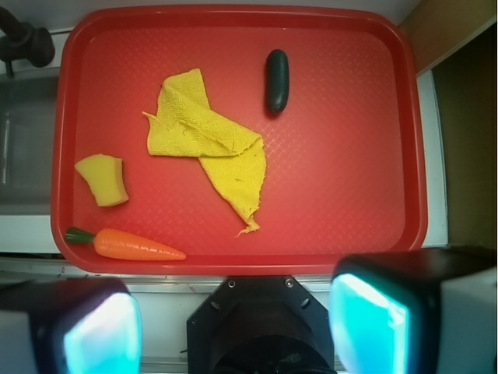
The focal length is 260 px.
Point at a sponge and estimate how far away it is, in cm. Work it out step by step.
Position in the image: (102, 179)
Edge pixels: (97, 154), (105, 205)
Span in pixels = √((105 - 97)² + (205 - 154)²) = 52 px
True span ≈ 5.9 cm
Depth = focal length × true span / span in pixels = 260 × 5.9 / 52 = 29.5 cm
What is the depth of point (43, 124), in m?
0.312
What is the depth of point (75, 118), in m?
0.310
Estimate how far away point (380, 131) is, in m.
0.317
